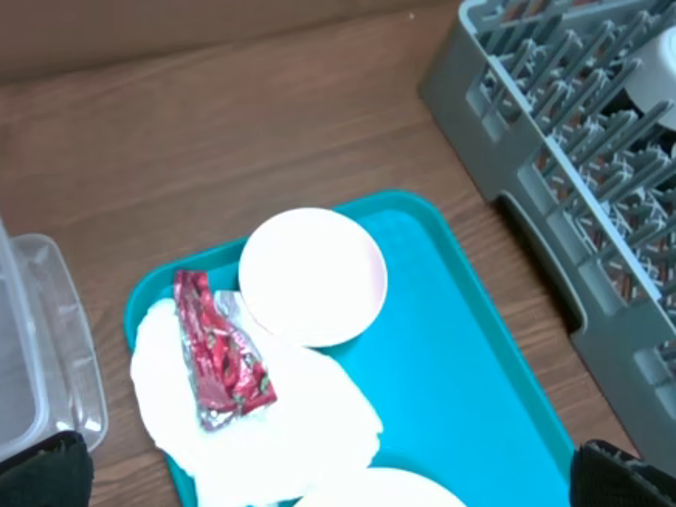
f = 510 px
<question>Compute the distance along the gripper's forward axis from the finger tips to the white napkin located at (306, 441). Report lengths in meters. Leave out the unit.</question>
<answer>0.224</answer>
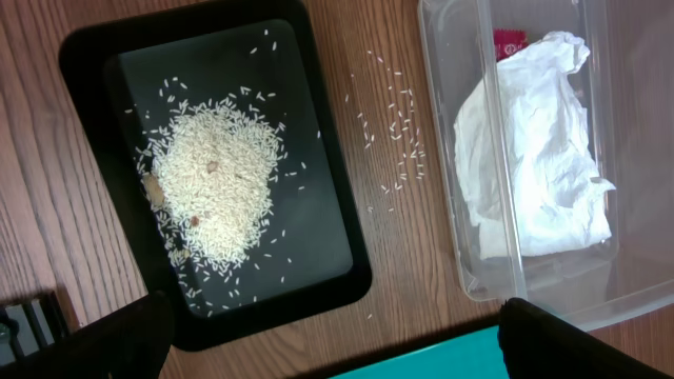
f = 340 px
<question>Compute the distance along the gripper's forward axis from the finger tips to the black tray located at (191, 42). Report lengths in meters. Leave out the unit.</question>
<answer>0.246</answer>
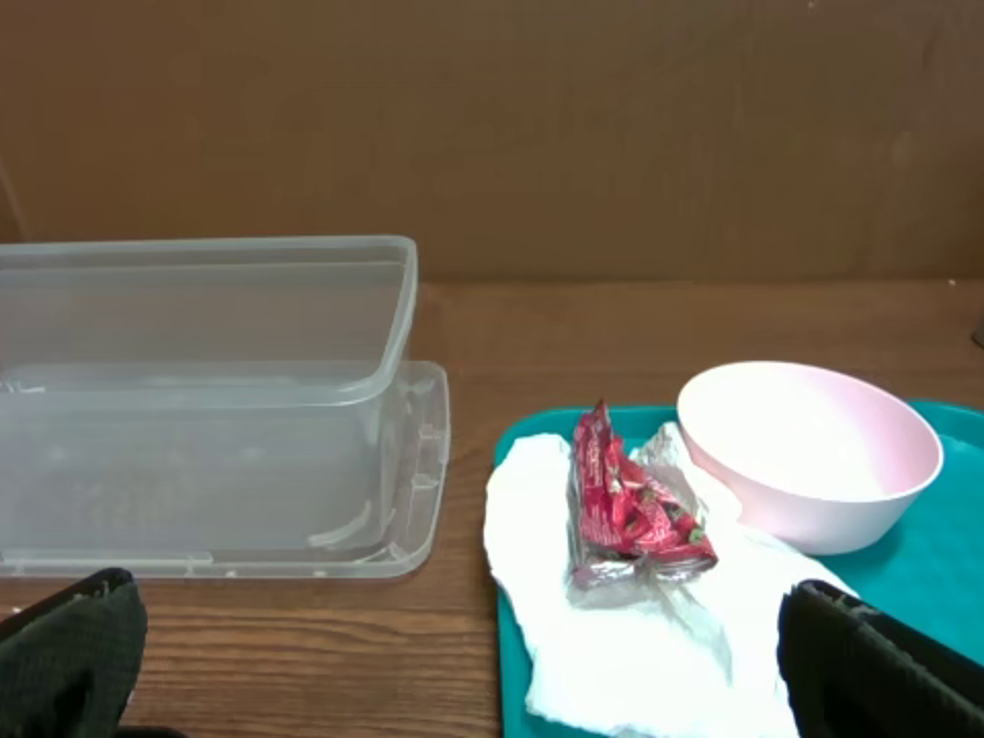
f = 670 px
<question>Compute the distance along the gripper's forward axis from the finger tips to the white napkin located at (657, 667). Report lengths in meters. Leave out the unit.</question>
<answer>0.108</answer>
